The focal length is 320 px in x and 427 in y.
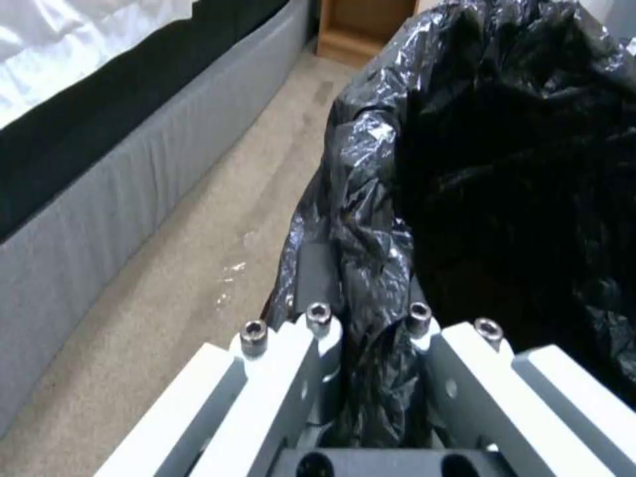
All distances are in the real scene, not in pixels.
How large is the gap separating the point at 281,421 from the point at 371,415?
0.033 m

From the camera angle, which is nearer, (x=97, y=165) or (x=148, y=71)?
(x=97, y=165)

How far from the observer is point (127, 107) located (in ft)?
1.671

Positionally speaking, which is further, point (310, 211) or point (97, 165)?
point (97, 165)

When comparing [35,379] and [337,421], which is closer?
[337,421]

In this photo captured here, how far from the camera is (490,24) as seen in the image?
0.156 metres

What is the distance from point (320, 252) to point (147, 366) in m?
0.488

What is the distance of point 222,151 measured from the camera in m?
0.864

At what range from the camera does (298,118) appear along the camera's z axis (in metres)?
1.081

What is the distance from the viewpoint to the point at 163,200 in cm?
66.0

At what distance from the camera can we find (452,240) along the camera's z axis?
226mm

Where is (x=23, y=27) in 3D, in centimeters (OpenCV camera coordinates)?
(-28.2, -14.9, 30.4)

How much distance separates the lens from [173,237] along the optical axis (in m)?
0.667

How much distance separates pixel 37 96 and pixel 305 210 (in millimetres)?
347

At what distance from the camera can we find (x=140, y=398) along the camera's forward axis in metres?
0.467

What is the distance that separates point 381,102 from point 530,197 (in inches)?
5.13

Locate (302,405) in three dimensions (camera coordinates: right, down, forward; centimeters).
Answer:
(-0.4, 3.2, 8.1)
